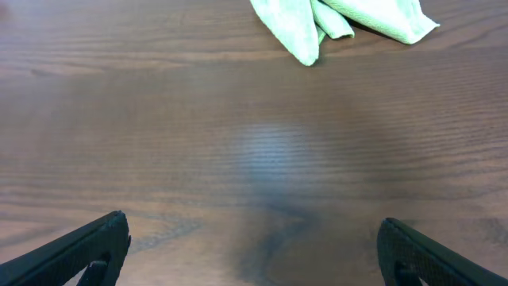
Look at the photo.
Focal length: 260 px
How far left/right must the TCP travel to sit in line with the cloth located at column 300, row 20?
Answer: Right 49 mm.
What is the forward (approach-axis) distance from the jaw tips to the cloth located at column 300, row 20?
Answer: 222 mm.
